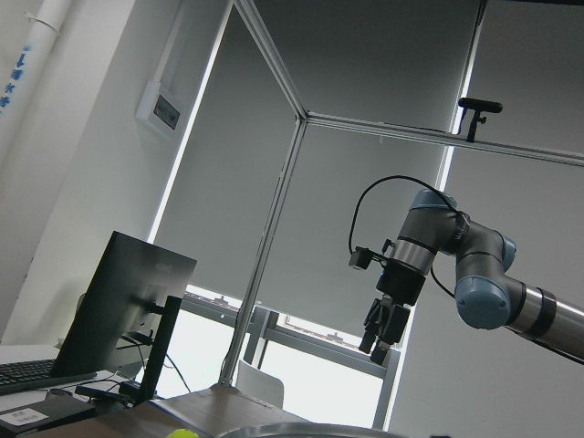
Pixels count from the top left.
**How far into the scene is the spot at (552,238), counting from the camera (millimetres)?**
about 2241 mm

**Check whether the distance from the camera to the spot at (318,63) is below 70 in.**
no

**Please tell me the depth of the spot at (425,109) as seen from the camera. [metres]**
about 2.617 m

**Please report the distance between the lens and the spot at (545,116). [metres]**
about 2.404 m

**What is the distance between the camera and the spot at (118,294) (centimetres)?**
about 95.1 cm

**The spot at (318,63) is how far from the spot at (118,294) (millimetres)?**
about 2340 mm

